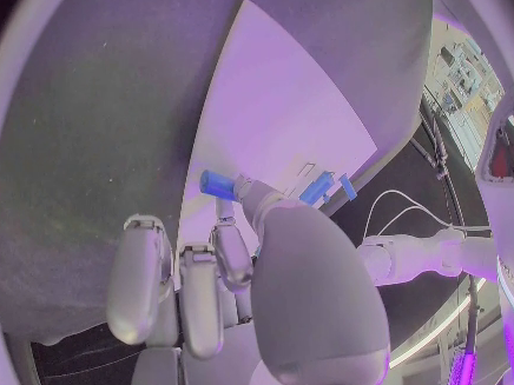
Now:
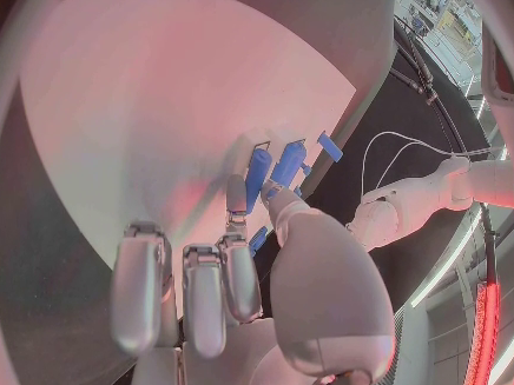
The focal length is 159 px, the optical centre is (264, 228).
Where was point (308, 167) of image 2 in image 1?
[327, 197]
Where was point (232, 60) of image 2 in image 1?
[315, 109]
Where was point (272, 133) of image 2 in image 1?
[316, 160]
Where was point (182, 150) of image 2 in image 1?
[271, 145]
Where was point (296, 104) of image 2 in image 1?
[335, 146]
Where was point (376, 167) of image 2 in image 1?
[381, 219]
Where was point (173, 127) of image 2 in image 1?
[275, 130]
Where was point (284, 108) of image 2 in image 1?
[327, 147]
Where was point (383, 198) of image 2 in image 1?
[381, 245]
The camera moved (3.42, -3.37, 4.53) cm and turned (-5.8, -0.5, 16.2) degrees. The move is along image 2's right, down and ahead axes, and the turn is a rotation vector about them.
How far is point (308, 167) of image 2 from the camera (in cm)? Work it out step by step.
Match in image 1: (327, 197)
Lens distortion: too large to triangulate
Depth ≈ 22.8 cm
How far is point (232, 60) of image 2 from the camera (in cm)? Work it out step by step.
Match in image 1: (315, 109)
Lens distortion: too large to triangulate
Depth ≈ 6.1 cm
